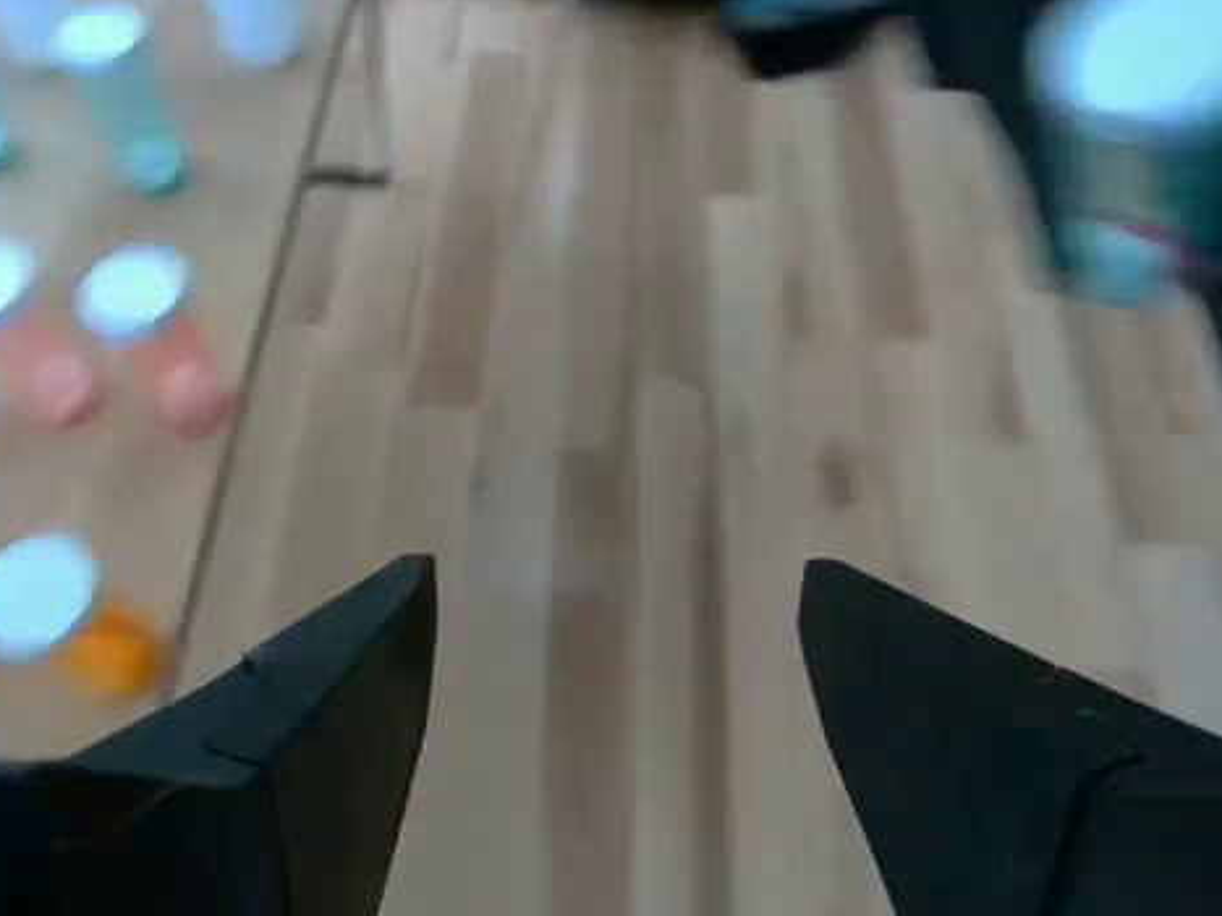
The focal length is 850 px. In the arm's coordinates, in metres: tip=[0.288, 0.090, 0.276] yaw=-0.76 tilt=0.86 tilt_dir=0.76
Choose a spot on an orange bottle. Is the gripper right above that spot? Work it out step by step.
Orange bottle: pixel (48, 613)
Spot straight below the gripper: (543, 826)
Error right in the image: about -0.120 m
Error up in the image: about 0.023 m
Image right, in the arm's axes = (cos(yaw), sin(yaw)) = (cos(-0.76), sin(-0.76)) = (0.725, -0.689)
Image up, in the arm's axes = (-sin(yaw), cos(yaw)) = (0.689, 0.725)
Move = error right * image right + error up * image up = -0.120 * (0.725, -0.689) + 0.023 * (0.689, 0.725) = (-0.071, 0.099) m
New position = tip + move = (0.288, 0.090) + (-0.071, 0.099) = (0.217, 0.189) m
Length of the move = sqrt((-0.071)^2 + 0.099^2) = 0.122 m
Lined up (within 0.02 m)? 0.122 >= 0.02, so no
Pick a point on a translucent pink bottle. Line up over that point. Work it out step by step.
Translucent pink bottle: pixel (137, 286)
Spot straight below the gripper: (543, 826)
Error right in the image: about -0.119 m
Error up in the image: about 0.114 m
Image right, in the arm's axes = (cos(yaw), sin(yaw)) = (cos(-0.76), sin(-0.76)) = (0.725, -0.689)
Image up, in the arm's axes = (-sin(yaw), cos(yaw)) = (0.689, 0.725)
Move = error right * image right + error up * image up = -0.119 * (0.725, -0.689) + 0.114 * (0.689, 0.725) = (-0.008, 0.165) m
New position = tip + move = (0.288, 0.090) + (-0.008, 0.165) = (0.280, 0.255) m
Length of the move = sqrt((-0.008)^2 + 0.165^2) = 0.165 m
Lined up already (within 0.02 m)? 0.165 >= 0.02, so no
